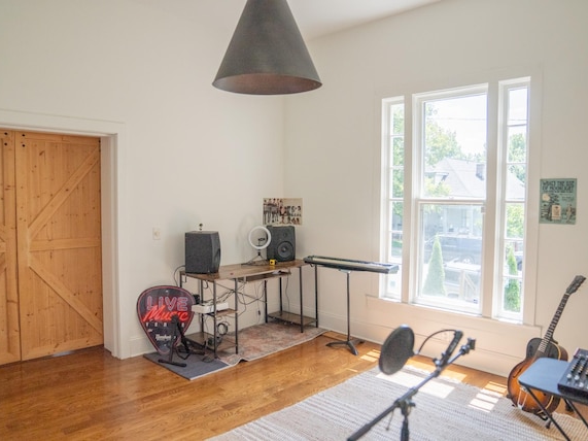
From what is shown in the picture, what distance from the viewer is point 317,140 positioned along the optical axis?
491cm

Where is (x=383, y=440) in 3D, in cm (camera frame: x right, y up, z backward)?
(53, -129, -268)

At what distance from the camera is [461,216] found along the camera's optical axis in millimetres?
3928

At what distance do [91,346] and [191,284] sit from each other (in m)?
1.04

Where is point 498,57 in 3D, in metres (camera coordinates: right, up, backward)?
(1.62, 1.29, -3.59)

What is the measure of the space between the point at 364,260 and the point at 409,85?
170cm

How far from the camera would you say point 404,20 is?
412cm

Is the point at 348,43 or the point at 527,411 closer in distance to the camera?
the point at 527,411

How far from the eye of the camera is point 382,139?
4359mm

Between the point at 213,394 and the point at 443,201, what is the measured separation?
247 centimetres

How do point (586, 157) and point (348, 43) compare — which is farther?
point (348, 43)

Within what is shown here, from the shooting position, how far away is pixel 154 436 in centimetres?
275

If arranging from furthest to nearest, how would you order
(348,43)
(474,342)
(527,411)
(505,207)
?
(348,43), (505,207), (527,411), (474,342)

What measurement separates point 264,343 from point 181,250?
1199mm

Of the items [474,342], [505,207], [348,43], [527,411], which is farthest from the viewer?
[348,43]

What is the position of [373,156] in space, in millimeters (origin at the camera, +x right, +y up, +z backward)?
(770, 624, -4423)

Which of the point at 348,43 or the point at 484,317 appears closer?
the point at 484,317

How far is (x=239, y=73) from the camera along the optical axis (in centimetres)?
219

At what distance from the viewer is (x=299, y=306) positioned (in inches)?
206

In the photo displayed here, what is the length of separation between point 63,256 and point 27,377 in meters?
1.02

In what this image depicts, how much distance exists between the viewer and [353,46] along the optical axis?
454 centimetres

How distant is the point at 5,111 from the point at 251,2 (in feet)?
7.20

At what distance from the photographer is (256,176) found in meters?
5.05
